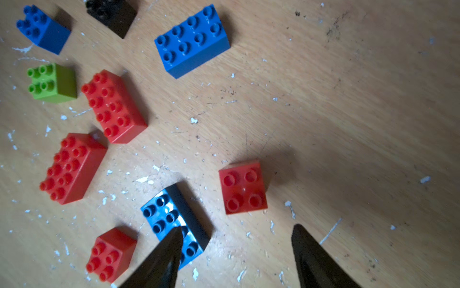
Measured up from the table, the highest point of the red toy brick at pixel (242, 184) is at 40 mm.
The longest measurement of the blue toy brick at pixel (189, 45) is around 59 mm.
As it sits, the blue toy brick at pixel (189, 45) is 23 mm tall.
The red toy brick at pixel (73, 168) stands 23 mm high.
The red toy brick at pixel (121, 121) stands 23 mm high.
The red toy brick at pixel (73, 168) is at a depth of 157 mm.
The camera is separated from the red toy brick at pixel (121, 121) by 152 mm.
